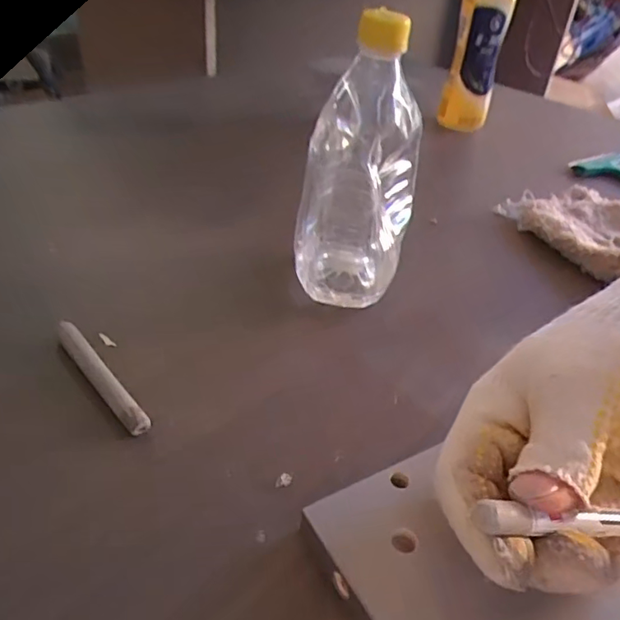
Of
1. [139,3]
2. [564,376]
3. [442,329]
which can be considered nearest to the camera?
[564,376]

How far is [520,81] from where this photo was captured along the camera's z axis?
1470 mm

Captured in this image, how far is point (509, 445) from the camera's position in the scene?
0.24 metres

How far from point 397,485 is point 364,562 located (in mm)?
44

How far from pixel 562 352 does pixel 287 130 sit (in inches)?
23.69

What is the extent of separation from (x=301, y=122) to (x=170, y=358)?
1.696 feet

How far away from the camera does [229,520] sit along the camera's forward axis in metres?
0.28

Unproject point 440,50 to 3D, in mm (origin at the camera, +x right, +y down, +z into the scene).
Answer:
(394, -785, 1716)

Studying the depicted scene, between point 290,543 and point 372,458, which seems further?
point 372,458

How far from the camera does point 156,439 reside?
311 millimetres

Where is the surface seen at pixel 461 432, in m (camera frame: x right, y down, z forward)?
(0.066, 0.054, 0.248)

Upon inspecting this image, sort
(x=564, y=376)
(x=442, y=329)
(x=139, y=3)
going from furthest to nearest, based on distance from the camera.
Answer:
1. (x=139, y=3)
2. (x=442, y=329)
3. (x=564, y=376)

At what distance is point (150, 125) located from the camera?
0.78 meters

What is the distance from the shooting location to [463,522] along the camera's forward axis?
0.22 m

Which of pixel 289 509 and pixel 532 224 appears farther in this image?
pixel 532 224

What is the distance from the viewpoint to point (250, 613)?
244 millimetres

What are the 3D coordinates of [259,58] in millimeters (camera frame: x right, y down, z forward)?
(-97, -484, 1093)

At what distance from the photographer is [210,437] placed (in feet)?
1.04

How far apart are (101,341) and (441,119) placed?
23.14 inches

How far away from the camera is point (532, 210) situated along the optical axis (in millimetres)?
545

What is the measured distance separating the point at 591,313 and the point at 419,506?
119 mm

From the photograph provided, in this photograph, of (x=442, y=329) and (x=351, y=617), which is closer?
(x=351, y=617)

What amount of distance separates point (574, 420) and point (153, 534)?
19.6 cm
